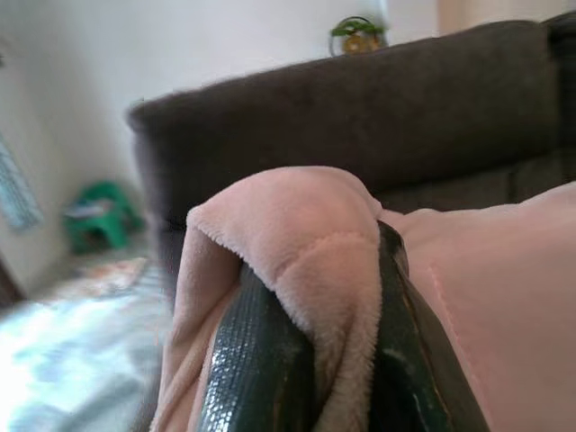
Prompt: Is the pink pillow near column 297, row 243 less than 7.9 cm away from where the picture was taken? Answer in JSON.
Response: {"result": true}

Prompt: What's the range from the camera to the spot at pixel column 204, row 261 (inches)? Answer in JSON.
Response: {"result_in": 3.4}

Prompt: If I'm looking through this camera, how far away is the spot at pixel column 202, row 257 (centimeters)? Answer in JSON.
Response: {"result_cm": 8.6}

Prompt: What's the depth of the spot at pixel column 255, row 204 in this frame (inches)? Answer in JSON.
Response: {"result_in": 2.7}

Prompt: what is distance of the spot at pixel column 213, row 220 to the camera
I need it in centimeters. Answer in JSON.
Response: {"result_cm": 7.7}

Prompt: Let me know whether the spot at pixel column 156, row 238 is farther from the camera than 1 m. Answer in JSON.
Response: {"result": false}

